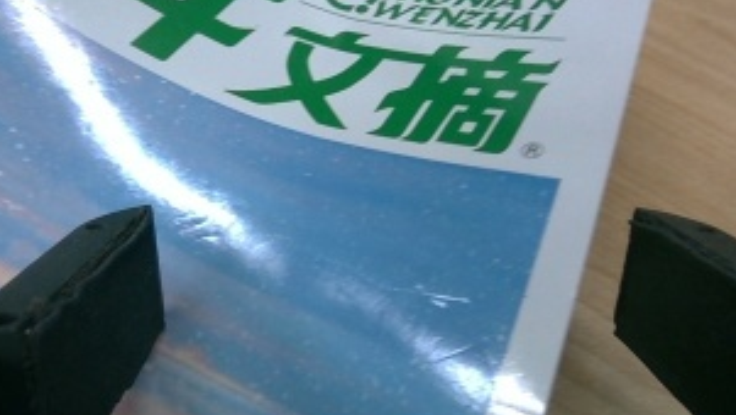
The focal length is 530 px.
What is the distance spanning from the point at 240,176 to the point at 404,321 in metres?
0.041

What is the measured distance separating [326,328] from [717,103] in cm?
13.3

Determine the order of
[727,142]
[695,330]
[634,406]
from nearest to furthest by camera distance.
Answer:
[695,330] < [634,406] < [727,142]

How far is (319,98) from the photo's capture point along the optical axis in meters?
0.112

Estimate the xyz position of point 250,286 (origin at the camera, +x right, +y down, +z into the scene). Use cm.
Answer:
(-2.0, 1.4, 9.0)

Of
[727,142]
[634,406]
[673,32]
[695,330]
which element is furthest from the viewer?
[673,32]

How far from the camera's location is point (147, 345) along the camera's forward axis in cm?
8.2

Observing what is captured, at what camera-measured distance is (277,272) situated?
91mm

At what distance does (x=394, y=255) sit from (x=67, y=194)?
6.3 centimetres

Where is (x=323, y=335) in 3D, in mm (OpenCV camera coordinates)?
(-7, 21, 86)

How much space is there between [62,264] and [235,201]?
3.4cm

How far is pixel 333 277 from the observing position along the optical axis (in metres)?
0.090

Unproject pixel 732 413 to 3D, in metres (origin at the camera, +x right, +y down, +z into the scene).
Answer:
(0.048, 0.027, 0.072)

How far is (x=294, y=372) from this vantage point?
0.084m

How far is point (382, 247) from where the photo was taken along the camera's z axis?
93 millimetres

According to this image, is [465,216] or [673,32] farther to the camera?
[673,32]

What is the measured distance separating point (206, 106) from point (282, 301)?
0.151ft

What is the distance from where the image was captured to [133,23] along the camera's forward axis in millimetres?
125

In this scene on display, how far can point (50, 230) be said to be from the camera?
0.095 metres

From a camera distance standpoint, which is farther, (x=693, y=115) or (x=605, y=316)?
(x=693, y=115)

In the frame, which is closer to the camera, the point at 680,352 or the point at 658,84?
the point at 680,352

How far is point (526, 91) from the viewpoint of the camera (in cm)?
12.6

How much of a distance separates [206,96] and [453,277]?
63 millimetres
